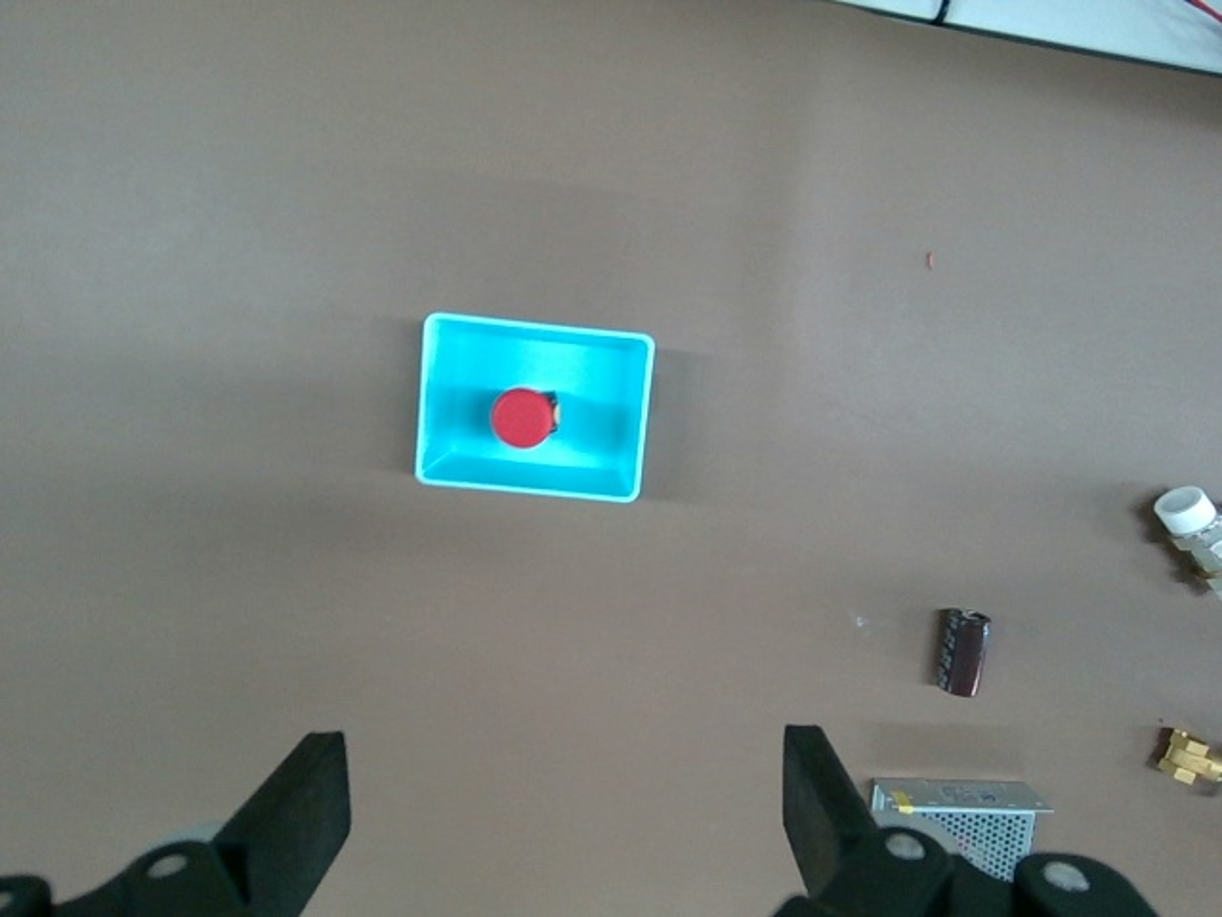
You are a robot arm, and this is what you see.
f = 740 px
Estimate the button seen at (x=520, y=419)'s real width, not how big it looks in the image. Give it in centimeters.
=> 4.0
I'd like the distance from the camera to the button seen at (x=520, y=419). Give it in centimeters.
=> 46.3
